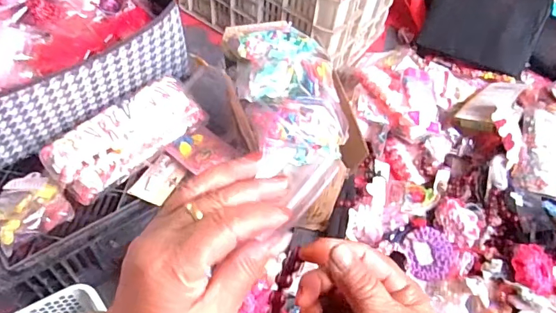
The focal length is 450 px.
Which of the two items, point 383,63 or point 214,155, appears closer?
point 214,155

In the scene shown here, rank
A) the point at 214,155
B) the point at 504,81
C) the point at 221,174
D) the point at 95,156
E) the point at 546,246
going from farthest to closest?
the point at 504,81
the point at 546,246
the point at 214,155
the point at 95,156
the point at 221,174

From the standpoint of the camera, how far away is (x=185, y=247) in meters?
0.23

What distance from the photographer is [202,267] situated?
0.750ft

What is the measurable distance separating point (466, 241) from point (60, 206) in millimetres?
701

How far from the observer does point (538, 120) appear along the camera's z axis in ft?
3.36

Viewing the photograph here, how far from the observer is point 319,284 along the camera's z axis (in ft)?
0.99

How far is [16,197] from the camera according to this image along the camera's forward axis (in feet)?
2.11

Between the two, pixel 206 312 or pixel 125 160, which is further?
pixel 125 160

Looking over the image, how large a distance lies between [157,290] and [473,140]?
2.963 feet

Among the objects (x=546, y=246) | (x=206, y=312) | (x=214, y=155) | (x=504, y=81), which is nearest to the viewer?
(x=206, y=312)

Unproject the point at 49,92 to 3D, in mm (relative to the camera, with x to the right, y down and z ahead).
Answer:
(-307, -86, 619)

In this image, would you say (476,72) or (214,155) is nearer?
(214,155)

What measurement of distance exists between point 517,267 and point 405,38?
69.2cm

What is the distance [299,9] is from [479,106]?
443 mm

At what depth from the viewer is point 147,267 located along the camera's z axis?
224 mm

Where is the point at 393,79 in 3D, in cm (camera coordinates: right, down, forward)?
(26.3, -17.6, 102.2)

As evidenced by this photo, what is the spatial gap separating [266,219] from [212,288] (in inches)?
1.77

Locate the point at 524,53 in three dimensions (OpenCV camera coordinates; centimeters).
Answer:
(63.4, -26.5, 114.5)

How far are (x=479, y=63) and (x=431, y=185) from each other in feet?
1.45

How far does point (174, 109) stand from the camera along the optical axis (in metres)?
0.71

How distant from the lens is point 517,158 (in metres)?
0.95

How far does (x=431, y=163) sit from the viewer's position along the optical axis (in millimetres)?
996
